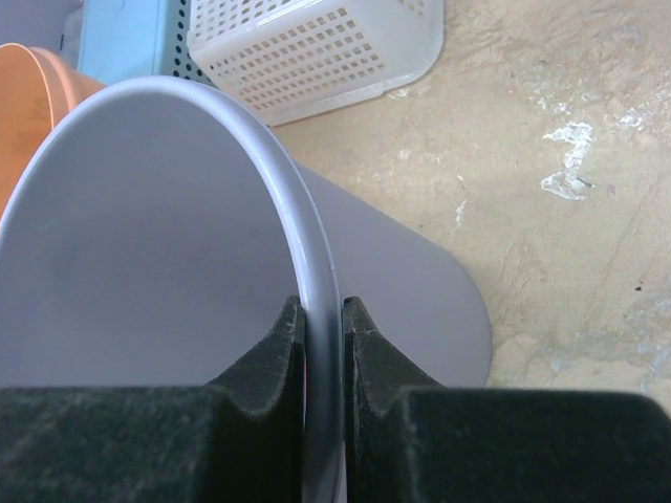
Estimate how far from the lens the spot at pixel (414, 161) is. Tell me briefly. Answer: Relative to the camera, the spot at pixel (414, 161) sits at a depth of 0.413 m.
Could you estimate how far the spot at pixel (397, 116) is from the camera? Tell me briefly. Answer: Seen from the camera, the spot at pixel (397, 116) lies at a depth of 0.427 m.
How far back from the lens is the spot at pixel (57, 300)? Tell me briefly. Answer: Measured from the camera, the spot at pixel (57, 300) is 0.269 m away.
